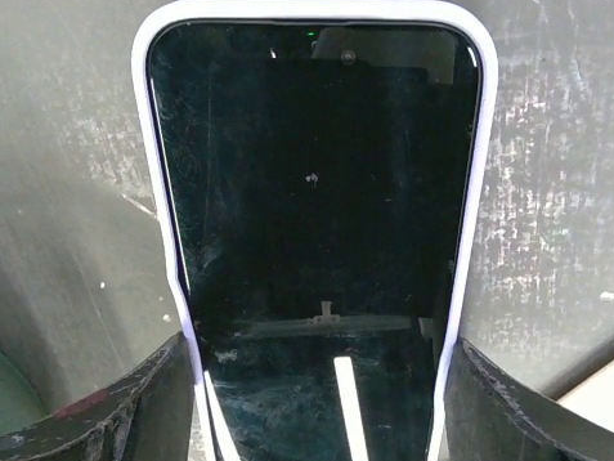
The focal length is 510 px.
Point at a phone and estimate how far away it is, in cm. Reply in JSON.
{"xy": [316, 126], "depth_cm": 10.6}
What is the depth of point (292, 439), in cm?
15.9
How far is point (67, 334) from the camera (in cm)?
16.1
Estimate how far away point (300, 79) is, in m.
0.102
